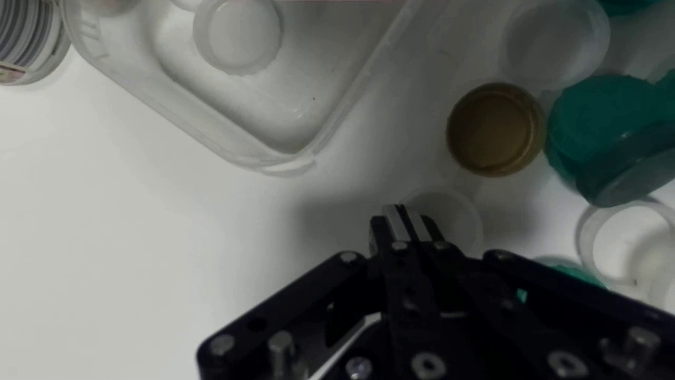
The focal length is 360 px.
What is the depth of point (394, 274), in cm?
10.4
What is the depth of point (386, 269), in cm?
10.8
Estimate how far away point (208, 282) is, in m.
0.191
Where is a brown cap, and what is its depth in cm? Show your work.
Location: (495, 129)
Edge pixels: (446, 129), (545, 129)
Span in pixels = 545 - 446 = 99 px
Physical span ~ 4.1 cm
Depth = focal length * physical span / span in pixels = 360 * 4.1 / 99 = 14.9 cm
